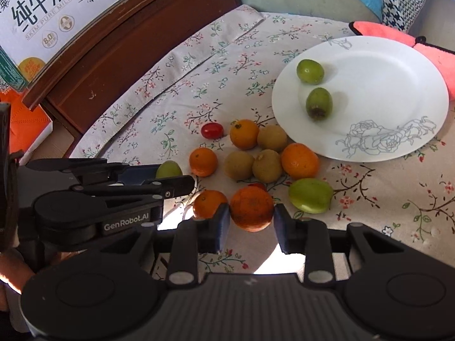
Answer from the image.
**Question:** Depth to the white plate located at (396, 73), please. I need it in cm. Roughly is fine.
**Answer:** 23 centimetres.

**Question:** How wide does the hand have to open to take the orange located at (251, 208) in cm? Roughly is fine.
**Answer:** 3 centimetres.

**Question:** Find the distance between the orange located at (251, 208) and the camera. I need it in cm. Roughly is fine.
**Answer:** 13 centimetres.

**Question:** what is distance between the orange located at (251, 208) and the white plate located at (396, 73)
I need it in cm. Roughly is fine.
**Answer:** 24 centimetres.

